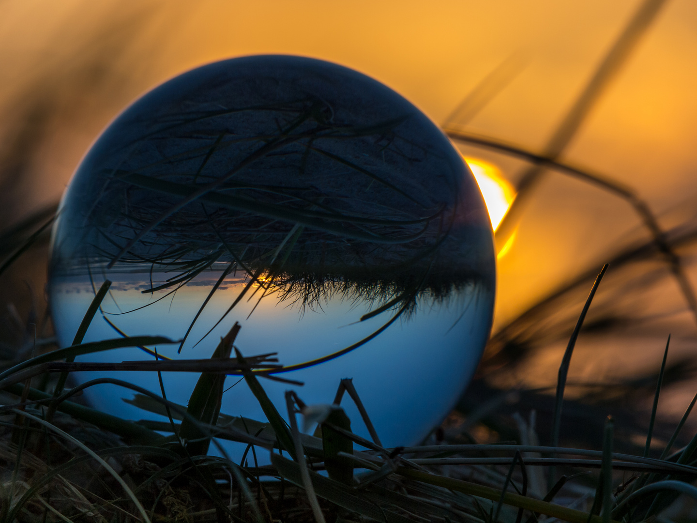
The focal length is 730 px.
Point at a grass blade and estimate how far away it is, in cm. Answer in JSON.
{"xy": [81, 337], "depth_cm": 12.4}
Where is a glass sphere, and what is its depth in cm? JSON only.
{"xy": [283, 240], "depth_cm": 12.5}
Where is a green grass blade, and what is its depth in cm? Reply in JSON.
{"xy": [568, 360], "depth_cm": 12.8}
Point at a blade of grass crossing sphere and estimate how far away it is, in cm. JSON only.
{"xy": [207, 399], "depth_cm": 12.0}
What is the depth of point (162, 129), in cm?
13.9
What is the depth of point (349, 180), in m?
0.13
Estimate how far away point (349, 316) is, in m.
0.13
